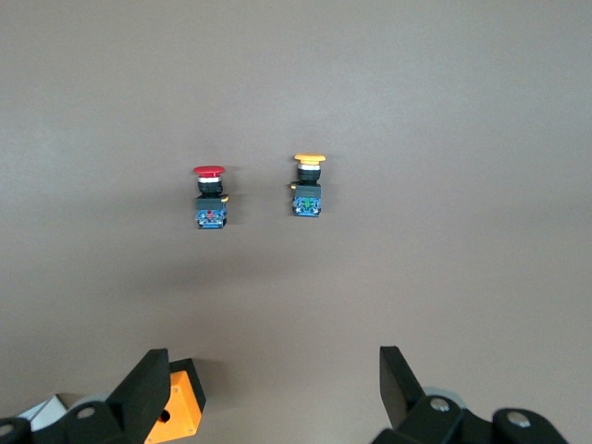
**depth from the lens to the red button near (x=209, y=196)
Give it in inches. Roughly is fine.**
Estimated at 18 inches.

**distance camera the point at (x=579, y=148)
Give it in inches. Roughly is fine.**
Around 19 inches.

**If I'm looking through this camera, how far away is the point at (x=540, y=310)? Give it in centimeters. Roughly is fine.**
Depth: 52 centimeters.

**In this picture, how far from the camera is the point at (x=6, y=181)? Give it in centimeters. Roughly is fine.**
Roughly 46 centimeters.

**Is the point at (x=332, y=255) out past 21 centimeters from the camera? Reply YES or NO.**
YES

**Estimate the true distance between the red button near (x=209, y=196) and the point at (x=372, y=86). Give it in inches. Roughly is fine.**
~10 inches

